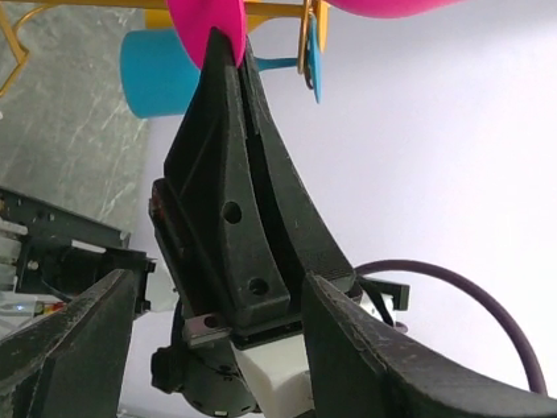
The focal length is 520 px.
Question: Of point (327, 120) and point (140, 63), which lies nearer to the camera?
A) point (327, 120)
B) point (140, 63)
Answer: B

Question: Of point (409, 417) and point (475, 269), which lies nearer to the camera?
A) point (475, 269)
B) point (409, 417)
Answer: B

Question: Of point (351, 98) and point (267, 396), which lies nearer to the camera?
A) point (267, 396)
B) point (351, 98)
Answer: A

